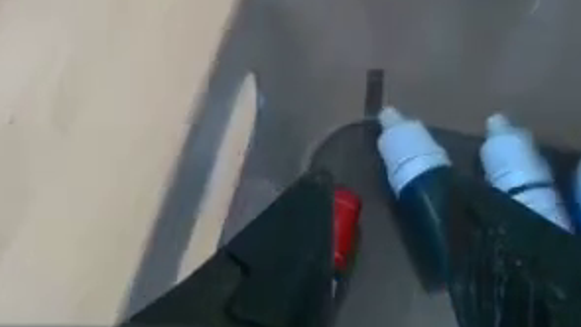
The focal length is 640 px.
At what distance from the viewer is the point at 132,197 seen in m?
0.186

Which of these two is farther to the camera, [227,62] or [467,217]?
[227,62]

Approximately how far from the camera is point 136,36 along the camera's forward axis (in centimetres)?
21.4

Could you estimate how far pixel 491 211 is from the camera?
0.085m

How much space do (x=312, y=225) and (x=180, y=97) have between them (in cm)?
12.7

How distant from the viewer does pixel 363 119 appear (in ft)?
0.624

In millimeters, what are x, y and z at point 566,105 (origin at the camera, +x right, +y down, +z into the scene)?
(85, -18, 187)

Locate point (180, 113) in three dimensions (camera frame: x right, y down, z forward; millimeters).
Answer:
(-34, -16, 198)

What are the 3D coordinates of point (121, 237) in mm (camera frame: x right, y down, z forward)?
(-46, 20, 181)

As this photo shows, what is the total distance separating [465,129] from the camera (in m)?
0.186

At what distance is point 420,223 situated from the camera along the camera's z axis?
167mm

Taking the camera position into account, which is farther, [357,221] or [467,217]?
[357,221]

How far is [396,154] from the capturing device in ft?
0.559

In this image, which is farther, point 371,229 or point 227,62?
point 227,62

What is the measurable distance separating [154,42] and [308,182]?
0.427 feet

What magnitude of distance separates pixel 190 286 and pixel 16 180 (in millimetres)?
142

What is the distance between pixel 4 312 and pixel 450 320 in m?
0.115

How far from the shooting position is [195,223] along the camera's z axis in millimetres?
182

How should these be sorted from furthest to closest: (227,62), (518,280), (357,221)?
(227,62)
(357,221)
(518,280)

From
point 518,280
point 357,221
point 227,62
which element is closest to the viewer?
point 518,280

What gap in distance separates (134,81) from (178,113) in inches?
0.78

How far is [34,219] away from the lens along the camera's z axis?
0.609ft
